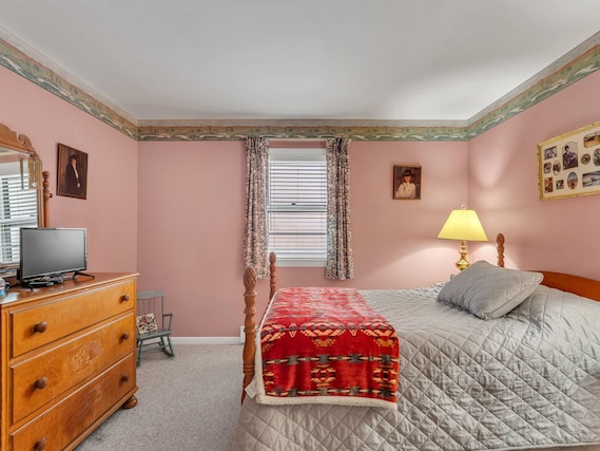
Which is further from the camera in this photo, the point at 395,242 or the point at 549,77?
the point at 395,242

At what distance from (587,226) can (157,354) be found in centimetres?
413

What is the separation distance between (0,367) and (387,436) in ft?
6.16

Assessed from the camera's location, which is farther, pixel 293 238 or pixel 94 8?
pixel 293 238

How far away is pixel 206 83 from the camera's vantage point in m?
2.93

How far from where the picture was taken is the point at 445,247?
390 centimetres

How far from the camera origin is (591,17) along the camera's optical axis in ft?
6.56

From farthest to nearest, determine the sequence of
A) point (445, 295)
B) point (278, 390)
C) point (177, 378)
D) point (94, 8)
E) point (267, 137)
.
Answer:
point (267, 137) > point (177, 378) > point (445, 295) > point (94, 8) > point (278, 390)

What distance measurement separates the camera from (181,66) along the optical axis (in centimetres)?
262

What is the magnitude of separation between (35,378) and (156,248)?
2309 mm

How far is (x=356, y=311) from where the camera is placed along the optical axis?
207 cm

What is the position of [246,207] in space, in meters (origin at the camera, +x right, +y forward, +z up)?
(-0.64, 3.83, 0.22)

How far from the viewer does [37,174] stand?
8.01ft

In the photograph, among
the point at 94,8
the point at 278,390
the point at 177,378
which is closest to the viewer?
the point at 278,390

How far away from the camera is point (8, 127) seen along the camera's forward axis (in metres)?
2.25

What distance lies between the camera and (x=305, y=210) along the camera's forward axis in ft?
13.0

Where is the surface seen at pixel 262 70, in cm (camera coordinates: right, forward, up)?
(-32, 268, 130)

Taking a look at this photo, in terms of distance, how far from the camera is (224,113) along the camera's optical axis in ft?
11.9

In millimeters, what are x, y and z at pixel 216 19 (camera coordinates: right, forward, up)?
(-533, 2057, 1318)

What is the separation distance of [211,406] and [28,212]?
1.96 m

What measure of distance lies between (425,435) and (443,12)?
243 centimetres

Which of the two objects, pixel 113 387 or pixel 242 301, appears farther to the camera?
pixel 242 301

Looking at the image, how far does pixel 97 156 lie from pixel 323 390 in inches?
121
